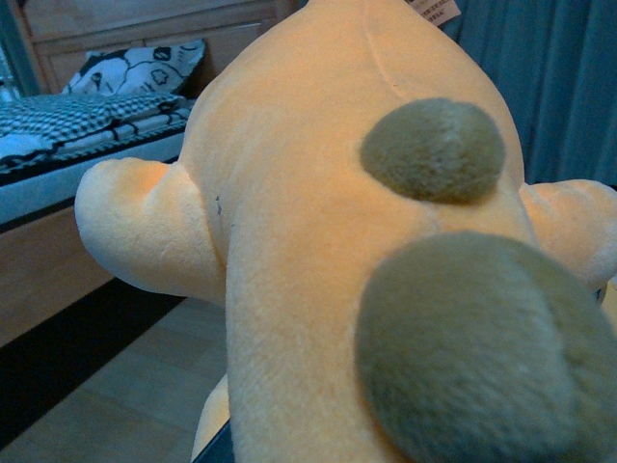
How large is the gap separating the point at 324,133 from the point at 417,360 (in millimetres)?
45

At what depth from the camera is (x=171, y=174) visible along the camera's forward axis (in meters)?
0.12

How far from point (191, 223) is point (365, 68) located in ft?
0.20

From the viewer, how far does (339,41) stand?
0.351ft

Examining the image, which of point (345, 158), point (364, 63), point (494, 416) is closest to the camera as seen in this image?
point (494, 416)

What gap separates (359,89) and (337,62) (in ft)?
0.06

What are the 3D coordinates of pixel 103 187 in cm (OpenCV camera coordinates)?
(-6.2, -1.5, 11.5)

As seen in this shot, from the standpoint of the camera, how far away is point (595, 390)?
4.4 centimetres

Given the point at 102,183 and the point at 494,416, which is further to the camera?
the point at 102,183

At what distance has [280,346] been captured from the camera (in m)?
0.06

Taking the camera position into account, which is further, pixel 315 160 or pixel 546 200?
pixel 546 200

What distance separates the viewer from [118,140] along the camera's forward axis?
2.833 feet

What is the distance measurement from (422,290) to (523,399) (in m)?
0.02

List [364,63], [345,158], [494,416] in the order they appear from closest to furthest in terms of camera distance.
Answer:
[494,416]
[345,158]
[364,63]

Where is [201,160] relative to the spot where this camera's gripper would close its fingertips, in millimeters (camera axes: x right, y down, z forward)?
(-39, -44, 11)

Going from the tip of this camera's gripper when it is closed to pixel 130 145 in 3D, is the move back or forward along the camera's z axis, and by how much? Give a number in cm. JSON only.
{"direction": "forward", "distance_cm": 77.3}

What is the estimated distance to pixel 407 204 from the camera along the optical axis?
64 mm

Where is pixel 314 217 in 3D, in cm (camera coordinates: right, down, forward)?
(0.1, -0.3, 6.5)

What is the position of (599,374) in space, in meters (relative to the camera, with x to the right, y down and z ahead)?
(0.034, 0.016, 0.045)

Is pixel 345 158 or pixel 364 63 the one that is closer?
pixel 345 158

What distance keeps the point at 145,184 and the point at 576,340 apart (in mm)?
114

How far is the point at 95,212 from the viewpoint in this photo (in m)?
0.11

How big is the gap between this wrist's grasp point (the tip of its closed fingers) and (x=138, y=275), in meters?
0.06

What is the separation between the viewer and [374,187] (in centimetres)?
6.6

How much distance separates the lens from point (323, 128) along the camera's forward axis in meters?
0.08

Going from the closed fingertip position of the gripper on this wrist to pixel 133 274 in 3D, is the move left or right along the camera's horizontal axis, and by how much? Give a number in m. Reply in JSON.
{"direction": "left", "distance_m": 0.060}
